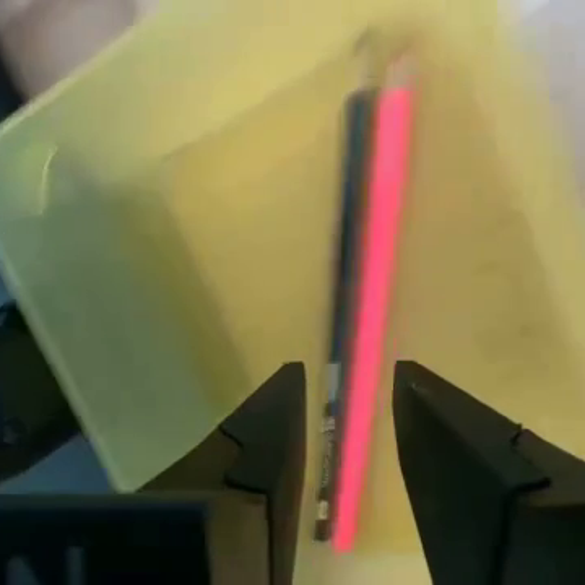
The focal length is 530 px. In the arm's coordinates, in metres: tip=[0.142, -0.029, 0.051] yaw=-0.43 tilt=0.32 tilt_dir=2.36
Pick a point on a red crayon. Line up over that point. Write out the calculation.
Red crayon: pixel (372, 294)
Spot straight below the gripper: (390, 306)
Gap right in the picture ≈ -0.006 m
Gap up in the picture ≈ 0.004 m
Picture right, in the arm's axes = (cos(yaw), sin(yaw)) = (cos(-0.43), sin(-0.43)) = (0.909, -0.417)
Picture up, in the arm's axes = (-sin(yaw), cos(yaw)) = (0.417, 0.909)
Move = gap right · picture right + gap up · picture up = -0.006 · (0.909, -0.417) + 0.004 · (0.417, 0.909) = (-0.004, 0.006) m
Goal = tip + move = (0.142, -0.029) + (-0.004, 0.006) = (0.138, -0.023) m
Length of the move = √((-0.004)² + 0.006²) = 0.007 m
Lined up before moving (within 0.02 m)? 0.007 < 0.02, so yes
